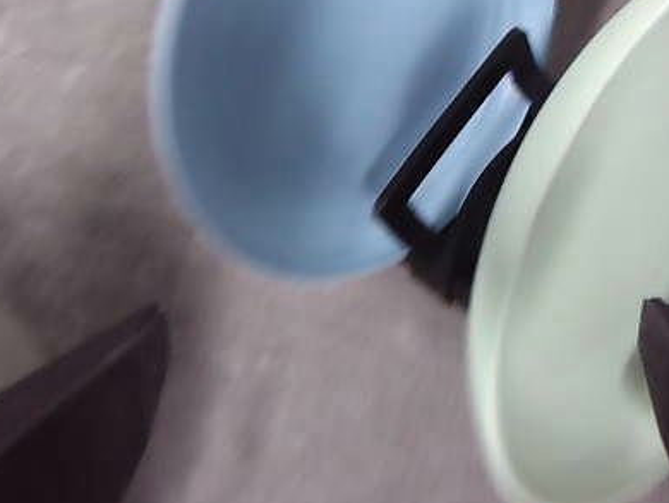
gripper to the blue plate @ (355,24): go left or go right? Left.
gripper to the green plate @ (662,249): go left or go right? Right.
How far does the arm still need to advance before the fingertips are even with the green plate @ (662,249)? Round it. 6 inches.
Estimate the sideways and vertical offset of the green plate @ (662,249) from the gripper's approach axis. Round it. 4 inches to the right, 3 inches down.
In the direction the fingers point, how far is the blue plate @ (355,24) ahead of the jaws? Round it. 9 inches.
